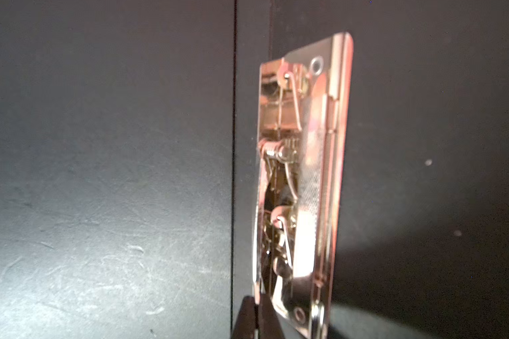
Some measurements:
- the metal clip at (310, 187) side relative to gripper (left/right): Right.
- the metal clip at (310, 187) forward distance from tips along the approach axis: 2.0 cm.
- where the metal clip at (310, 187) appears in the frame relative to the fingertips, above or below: Above.
